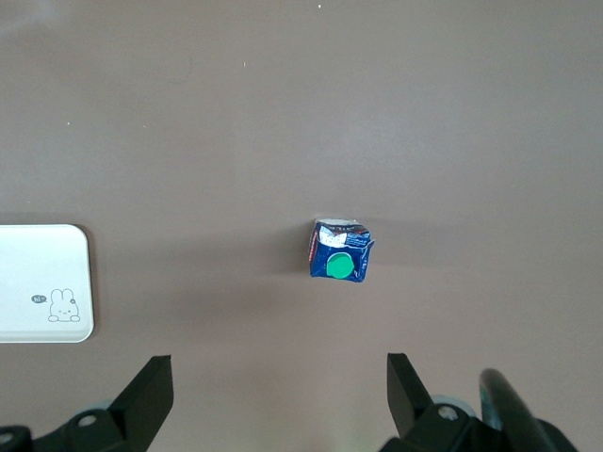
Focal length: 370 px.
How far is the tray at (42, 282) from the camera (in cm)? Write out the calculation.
Real size ≈ 22.2 cm
Opposite edges: (47, 224), (47, 342)
Size in pixels = 342 - 224 = 118 px
Depth = focal length · real size / size in pixels = 370 · 22.2 / 118 = 69.6 cm
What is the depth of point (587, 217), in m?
0.634
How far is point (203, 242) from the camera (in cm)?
65.4
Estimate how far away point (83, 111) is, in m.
0.631
